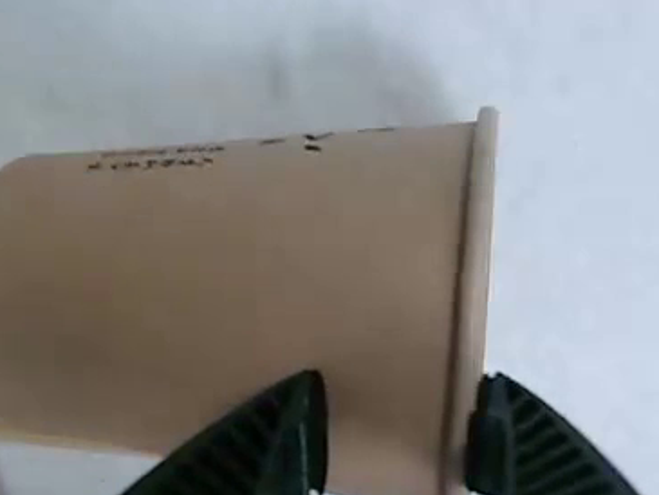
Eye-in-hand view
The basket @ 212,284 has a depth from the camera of 14.4 cm.
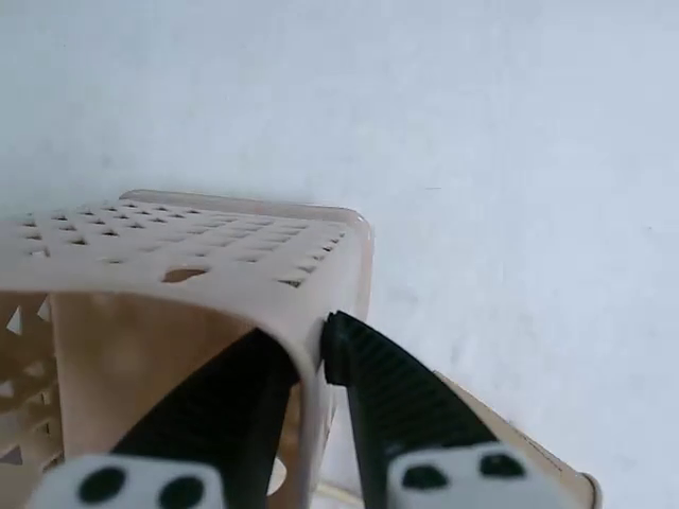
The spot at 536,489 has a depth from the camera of 7.2 cm.
